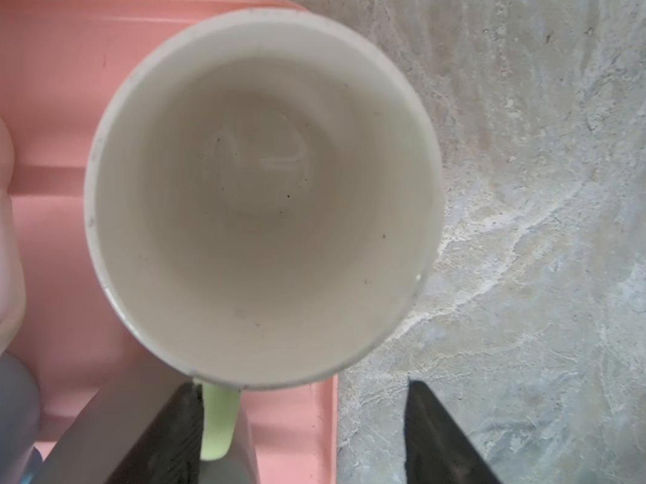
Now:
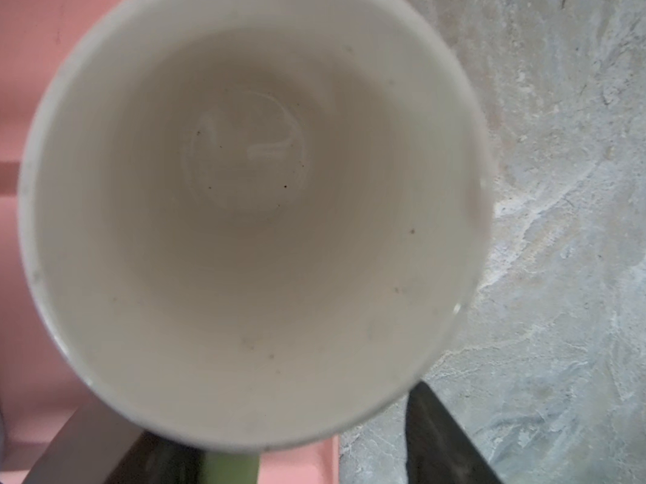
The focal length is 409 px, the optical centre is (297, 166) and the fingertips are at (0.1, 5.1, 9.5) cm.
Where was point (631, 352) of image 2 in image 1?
[620, 365]
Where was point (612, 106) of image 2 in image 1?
[596, 131]
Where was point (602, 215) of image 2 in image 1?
[589, 232]
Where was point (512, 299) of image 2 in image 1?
[503, 308]
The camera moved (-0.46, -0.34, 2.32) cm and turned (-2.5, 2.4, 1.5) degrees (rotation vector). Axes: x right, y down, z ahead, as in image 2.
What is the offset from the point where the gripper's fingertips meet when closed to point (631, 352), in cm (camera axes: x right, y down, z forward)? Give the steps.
Match in image 1: (620, 365)
Lens distortion: small
Corrected for the turn = (620, 365) rotated by (2.5, -2.4, -1.5) degrees = (592, 330)
Parallax in x = 592 - 631 = -39 px
Pixels from centre = 592 - 297 = 295 px
Depth = (focal length * move right - pixels from centre * move ahead) / parallax = (409 * (-0.46) - 295 * 2.32) / (-39) = (-188.14 - 684.4) / (-39) = -872.54 / (-39) = 22.4 cm
Right of the camera ≈ 18.3 cm
Down from the camera ≈ 9.5 cm
Offset = (right, down, depth) - fingertips = (18.3, 9.5, 22.4) - (0.1, 5.1, 9.5) = (18.2, 4.4, 12.9) cm
Between the fingers? no
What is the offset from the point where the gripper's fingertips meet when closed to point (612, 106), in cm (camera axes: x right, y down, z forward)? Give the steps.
Match in image 1: (596, 131)
Lens distortion: small
Corrected for the turn = (596, 131) rotated by (2.5, -2.4, -1.5) degrees = (571, 107)
Parallax in x = 571 - 612 = -41 px
Pixels from centre = 571 - 297 = 274 px
Depth = (focal length * move right - pixels from centre * move ahead) / parallax = (409 * (-0.46) - 274 * 2.32) / (-41) = (-188.14 - 635.68) / (-41) = -823.82 / (-41) = 20.1 cm
Right of the camera = (x - centre x) * depth / focal length = (612 - 297) * 20.1 / 409 = 15.5 cm
Down from the camera = (y - centre y) * depth / focal length = (106 - 166) * 20.1 / 409 = -2.9 cm
Offset = (right, down, depth) - fingertips = (15.5, -2.9, 20.1) - (0.1, 5.1, 9.5) = (15.4, -8.0, 10.6) cm
Between the fingers? no
